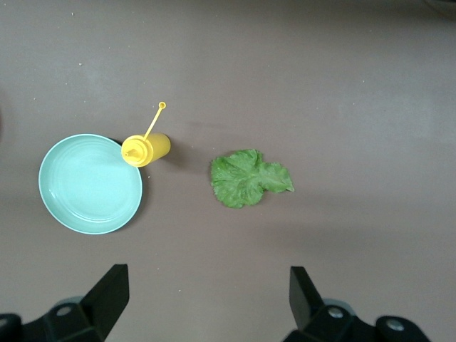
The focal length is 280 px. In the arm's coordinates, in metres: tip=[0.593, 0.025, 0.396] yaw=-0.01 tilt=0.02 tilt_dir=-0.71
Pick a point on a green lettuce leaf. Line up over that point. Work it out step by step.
Green lettuce leaf: pixel (249, 178)
Where the gripper would land: (219, 177)
Error right in the image ≈ 0.060 m
Error up in the image ≈ -0.002 m
Image right, in the arm's axes = (cos(yaw), sin(yaw)) = (cos(-0.01), sin(-0.01)) = (1.000, -0.010)
Image up, in the arm's axes = (-sin(yaw), cos(yaw)) = (0.010, 1.000)
Move = error right × image right + error up × image up = 0.060 × (1.000, -0.010) + (-0.002) × (0.010, 1.000) = (0.060, -0.003) m
New position = tip + move = (0.593, 0.025) + (0.060, -0.003) = (0.653, 0.022) m
Length of the move = √(0.060² + (-0.003)²) = 0.060 m
Lined up before moving (within 0.02 m)? 0.060 ≥ 0.02, so no
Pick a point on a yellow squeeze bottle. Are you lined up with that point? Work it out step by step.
Yellow squeeze bottle: pixel (146, 149)
Where the gripper would land: (219, 177)
Error right in the image ≈ -0.103 m
Error up in the image ≈ 0.064 m
Image right, in the arm's axes = (cos(yaw), sin(yaw)) = (cos(-0.01), sin(-0.01)) = (1.000, -0.010)
Image up, in the arm's axes = (-sin(yaw), cos(yaw)) = (0.010, 1.000)
Move = error right × image right + error up × image up = -0.103 × (1.000, -0.010) + 0.064 × (0.010, 1.000) = (-0.102, 0.065) m
New position = tip + move = (0.593, 0.025) + (-0.102, 0.065) = (0.491, 0.090) m
Length of the move = √((-0.102)² + 0.065²) = 0.121 m
Lined up (within 0.02 m)? 0.121 ≥ 0.02, so no
